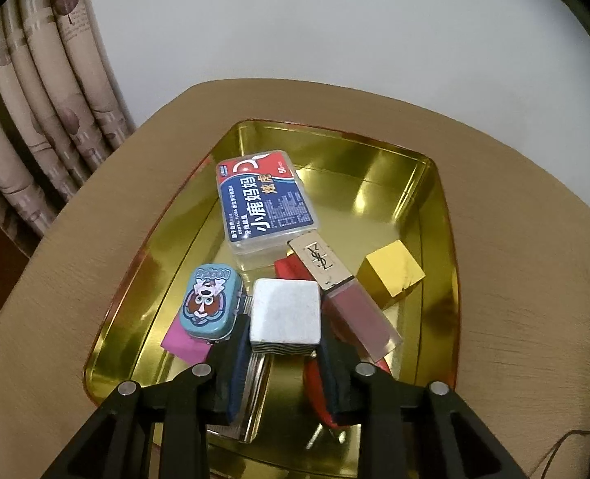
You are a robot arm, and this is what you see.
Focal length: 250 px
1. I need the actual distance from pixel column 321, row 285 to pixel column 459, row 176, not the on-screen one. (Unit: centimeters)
About 25.4 centimeters.
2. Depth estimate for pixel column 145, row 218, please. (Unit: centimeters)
About 20.2 centimeters.
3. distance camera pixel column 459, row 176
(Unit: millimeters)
About 258 millimeters.
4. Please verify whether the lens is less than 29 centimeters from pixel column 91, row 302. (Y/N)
Y.
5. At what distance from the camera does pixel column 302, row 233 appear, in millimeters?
About 148 millimeters.
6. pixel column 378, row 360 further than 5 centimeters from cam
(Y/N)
Y.
